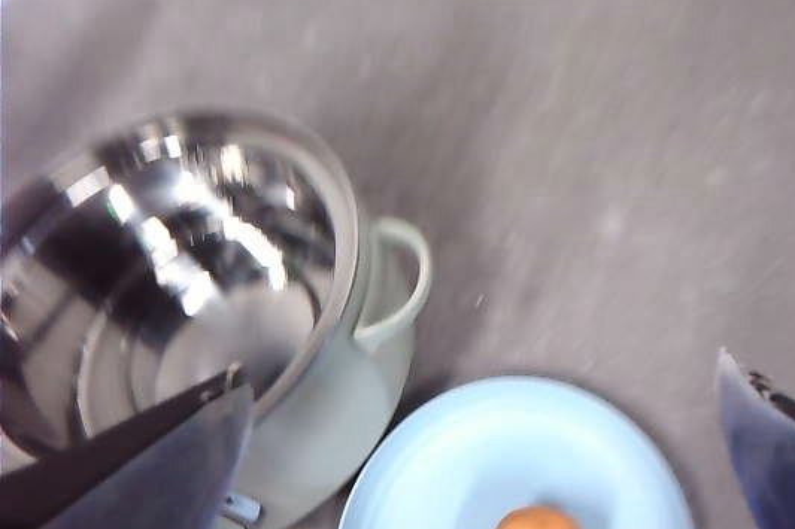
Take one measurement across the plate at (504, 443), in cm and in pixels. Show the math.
Physical span ~ 19.1 cm
Opposite edges: (351, 494), (682, 494)
Span in the image = 682 - 351 = 331 px
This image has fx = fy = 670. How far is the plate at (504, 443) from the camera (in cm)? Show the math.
Depth = focal length * physical span / span in the image = 670 * 19.1 / 331 = 38.7 cm
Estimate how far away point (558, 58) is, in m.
0.60
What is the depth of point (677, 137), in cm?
53.3
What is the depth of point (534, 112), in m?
0.57
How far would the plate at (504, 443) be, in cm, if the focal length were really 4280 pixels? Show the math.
Depth = focal length * physical span / span in the image = 4280 * 19.1 / 331 = 247.0 cm
